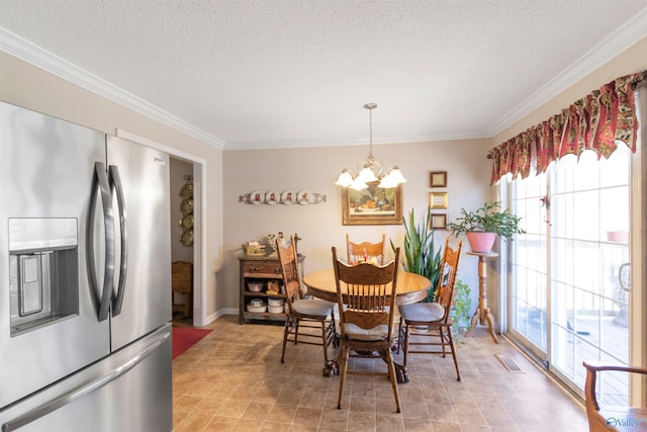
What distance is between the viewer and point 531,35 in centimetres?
169

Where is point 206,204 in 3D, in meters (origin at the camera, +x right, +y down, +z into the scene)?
(-1.48, -0.14, 3.79)

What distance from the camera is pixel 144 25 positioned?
62.4 inches

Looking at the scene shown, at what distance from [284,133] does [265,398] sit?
2768 mm

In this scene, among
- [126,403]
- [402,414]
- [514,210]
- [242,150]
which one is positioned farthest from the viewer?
[242,150]

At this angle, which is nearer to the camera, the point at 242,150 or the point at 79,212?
the point at 79,212

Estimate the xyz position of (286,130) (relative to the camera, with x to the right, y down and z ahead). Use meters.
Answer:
(-0.44, -1.01, 3.52)

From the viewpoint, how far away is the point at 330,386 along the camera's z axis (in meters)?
2.36

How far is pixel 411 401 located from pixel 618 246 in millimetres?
1700

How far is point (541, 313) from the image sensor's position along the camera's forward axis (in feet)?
9.08

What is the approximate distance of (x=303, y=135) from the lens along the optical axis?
3740 mm

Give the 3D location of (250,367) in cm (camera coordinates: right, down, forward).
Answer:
(-66, 136, 267)

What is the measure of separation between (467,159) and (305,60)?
8.57 ft

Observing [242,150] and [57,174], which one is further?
[242,150]

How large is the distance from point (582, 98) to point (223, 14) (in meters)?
2.31

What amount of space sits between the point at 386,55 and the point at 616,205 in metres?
1.74

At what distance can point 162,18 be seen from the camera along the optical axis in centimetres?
153

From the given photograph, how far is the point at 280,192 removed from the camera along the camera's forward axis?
4.07 m

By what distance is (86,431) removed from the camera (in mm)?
1221

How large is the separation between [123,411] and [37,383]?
0.47 metres

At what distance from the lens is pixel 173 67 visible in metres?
2.03

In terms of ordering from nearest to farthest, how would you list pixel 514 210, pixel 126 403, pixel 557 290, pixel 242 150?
pixel 126 403
pixel 557 290
pixel 514 210
pixel 242 150

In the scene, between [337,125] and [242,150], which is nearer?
[337,125]
